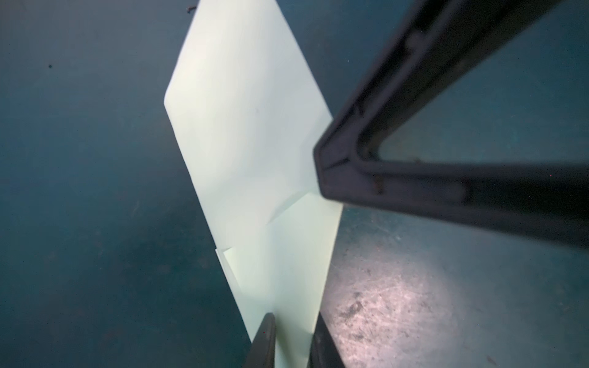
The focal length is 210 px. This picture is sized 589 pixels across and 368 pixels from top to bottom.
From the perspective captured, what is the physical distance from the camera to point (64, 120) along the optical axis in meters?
0.144

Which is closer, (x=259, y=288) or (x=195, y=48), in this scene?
(x=259, y=288)

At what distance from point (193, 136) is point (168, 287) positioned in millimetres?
90

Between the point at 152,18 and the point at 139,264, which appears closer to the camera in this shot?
the point at 139,264

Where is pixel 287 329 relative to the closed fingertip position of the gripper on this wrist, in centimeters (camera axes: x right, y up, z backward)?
(-0.1, -0.9, -0.2)

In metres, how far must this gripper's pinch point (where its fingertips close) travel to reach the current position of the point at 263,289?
0.026

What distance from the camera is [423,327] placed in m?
0.121

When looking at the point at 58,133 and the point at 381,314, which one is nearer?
the point at 381,314

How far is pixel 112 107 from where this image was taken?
14.6 cm

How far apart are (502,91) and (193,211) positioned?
0.763 feet

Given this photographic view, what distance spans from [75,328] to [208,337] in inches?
3.08

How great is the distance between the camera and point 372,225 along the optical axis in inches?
5.18

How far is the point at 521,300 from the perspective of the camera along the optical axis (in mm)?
124

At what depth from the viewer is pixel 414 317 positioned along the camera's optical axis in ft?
0.400

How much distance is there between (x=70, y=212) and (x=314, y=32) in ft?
0.675

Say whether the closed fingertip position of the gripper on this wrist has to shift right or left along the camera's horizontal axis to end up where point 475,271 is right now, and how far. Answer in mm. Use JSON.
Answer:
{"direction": "right", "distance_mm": 115}

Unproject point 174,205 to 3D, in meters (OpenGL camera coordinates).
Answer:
(-0.076, -0.007, -0.133)

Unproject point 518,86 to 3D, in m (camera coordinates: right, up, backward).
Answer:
(0.168, 0.074, -0.152)

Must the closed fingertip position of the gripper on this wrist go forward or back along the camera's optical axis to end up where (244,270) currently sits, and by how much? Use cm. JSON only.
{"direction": "forward", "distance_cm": 2.7}

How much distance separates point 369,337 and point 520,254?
10.7cm

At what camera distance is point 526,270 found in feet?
0.417

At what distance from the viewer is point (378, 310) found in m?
0.122

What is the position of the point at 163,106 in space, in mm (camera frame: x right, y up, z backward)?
(-91, 58, -146)

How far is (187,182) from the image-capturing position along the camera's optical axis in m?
0.136

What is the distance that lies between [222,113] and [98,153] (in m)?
0.090
